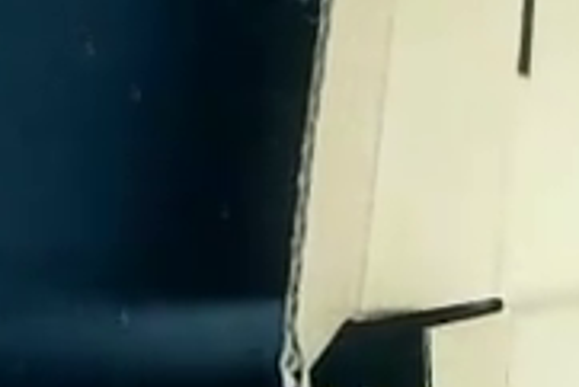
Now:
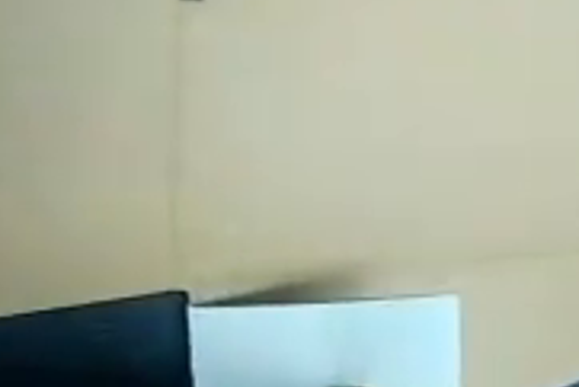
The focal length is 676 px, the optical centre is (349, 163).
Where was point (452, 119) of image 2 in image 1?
out of view
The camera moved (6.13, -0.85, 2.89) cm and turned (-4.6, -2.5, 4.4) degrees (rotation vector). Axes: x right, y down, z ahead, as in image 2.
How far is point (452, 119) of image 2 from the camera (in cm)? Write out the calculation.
Same point in image 1: out of view, so can't triangulate
Depth ≈ 13.2 cm
